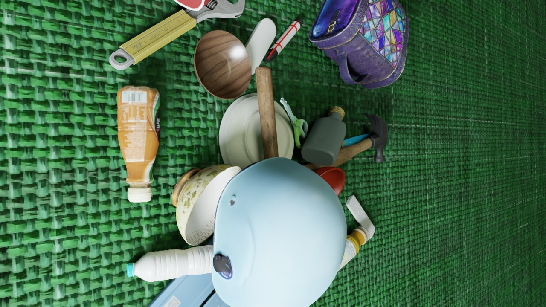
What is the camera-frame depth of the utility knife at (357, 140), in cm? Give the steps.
Edges: (342, 144), (369, 135)
Physical span across the line of sight ≈ 7.3 cm
Span in pixels = √((369 - 342)² + (144 - 135)²) = 28 px
Focal length ≈ 390 px
Depth = focal length · physical span / span in pixels = 390 · 7.3 / 28 = 101.7 cm
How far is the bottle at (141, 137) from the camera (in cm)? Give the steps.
Edges: (138, 86), (140, 202)
Physical span across the line of sight ≈ 17.1 cm
Span in pixels = √((140 - 138)² + (202 - 86)²) = 116 px
Depth = focal length · physical span / span in pixels = 390 · 17.1 / 116 = 57.5 cm
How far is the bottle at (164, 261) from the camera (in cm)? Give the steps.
Edges: (126, 270), (212, 258)
Physical span across the line of sight ≈ 13.4 cm
Span in pixels = √((212 - 126)² + (270 - 258)²) = 87 px
Depth = focal length · physical span / span in pixels = 390 · 13.4 / 87 = 60.1 cm
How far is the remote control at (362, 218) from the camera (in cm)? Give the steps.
Edges: (348, 197), (372, 236)
Physical span across the line of sight ≈ 11.3 cm
Span in pixels = √((372 - 348)² + (236 - 197)²) = 46 px
Depth = focal length · physical span / span in pixels = 390 · 11.3 / 46 = 95.8 cm
